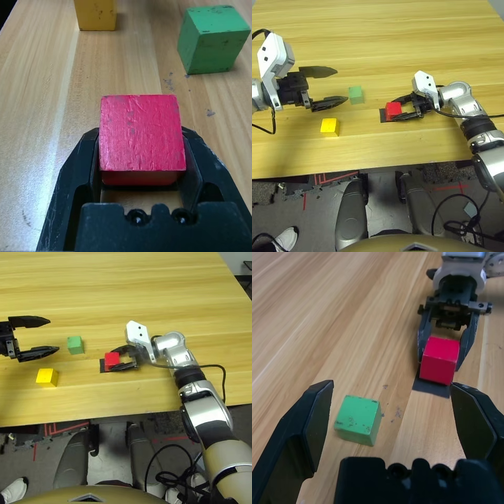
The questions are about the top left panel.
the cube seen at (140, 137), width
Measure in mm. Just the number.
43
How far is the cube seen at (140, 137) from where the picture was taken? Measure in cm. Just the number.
10.6
